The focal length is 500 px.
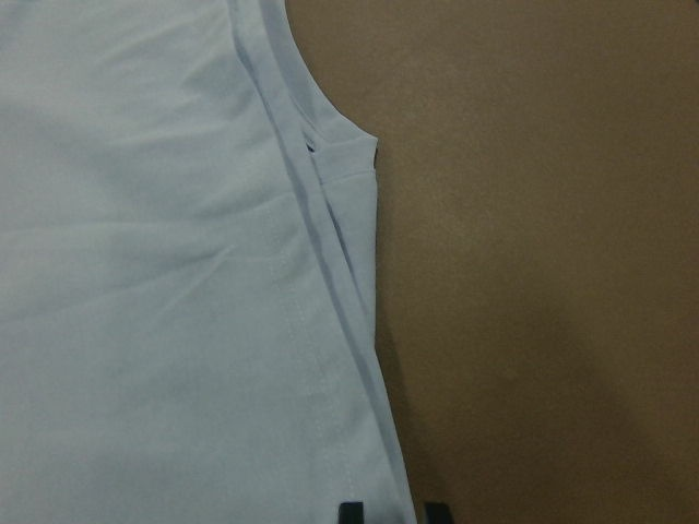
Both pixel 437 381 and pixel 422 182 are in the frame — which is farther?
pixel 422 182

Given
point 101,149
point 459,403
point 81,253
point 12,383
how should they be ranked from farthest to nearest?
point 101,149
point 81,253
point 12,383
point 459,403

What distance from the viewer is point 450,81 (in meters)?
0.26

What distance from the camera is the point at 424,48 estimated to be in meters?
0.27

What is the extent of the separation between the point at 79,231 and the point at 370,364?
15.3 centimetres

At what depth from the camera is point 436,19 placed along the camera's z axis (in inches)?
10.88

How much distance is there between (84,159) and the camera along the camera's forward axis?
0.851ft

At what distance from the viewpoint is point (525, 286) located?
201 mm

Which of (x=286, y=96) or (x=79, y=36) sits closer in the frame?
(x=286, y=96)

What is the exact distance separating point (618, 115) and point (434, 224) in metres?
0.10

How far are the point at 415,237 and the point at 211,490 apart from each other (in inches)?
4.97

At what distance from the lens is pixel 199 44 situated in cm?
28.8

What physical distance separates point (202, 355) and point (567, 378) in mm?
140

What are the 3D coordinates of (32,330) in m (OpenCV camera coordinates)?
(-0.138, 0.030, 0.219)

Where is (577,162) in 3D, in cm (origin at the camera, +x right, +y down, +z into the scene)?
(10.0, -4.4, 22.4)

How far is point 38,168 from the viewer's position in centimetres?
26.1

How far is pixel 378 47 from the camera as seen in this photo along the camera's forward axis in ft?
0.89

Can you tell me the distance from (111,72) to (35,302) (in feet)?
0.46

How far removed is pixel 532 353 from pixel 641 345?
0.04 metres

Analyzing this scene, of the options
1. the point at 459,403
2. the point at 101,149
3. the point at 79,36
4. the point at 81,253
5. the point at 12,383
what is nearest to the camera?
the point at 459,403

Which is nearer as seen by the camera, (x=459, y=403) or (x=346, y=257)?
(x=459, y=403)

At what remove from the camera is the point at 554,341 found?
19.0 centimetres

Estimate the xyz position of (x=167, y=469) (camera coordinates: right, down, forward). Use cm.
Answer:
(-6.7, 7.7, 18.5)
